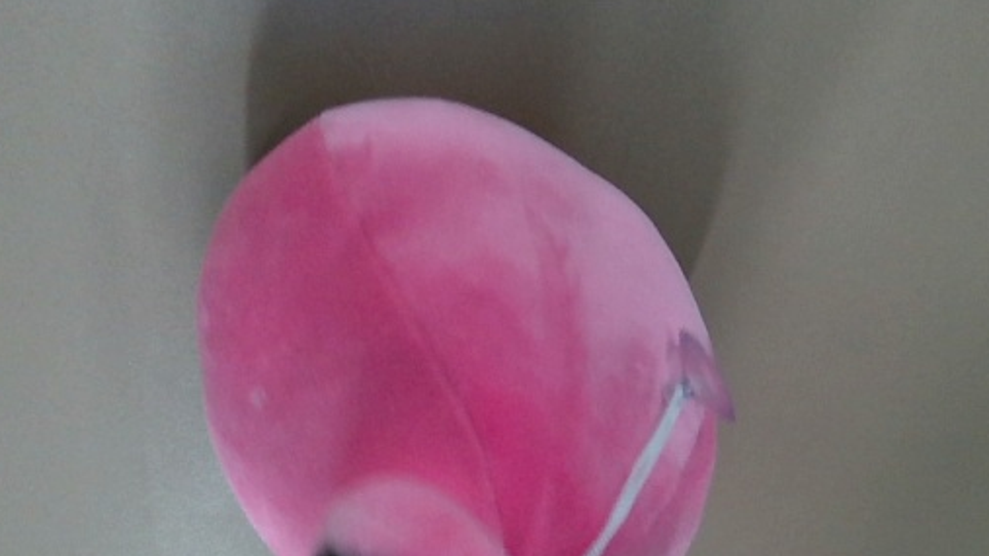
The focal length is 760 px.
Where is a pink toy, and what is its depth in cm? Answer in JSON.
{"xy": [465, 389], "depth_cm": 16.5}
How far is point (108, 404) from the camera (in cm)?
30.0
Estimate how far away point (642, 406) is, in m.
0.195
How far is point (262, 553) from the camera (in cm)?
35.5
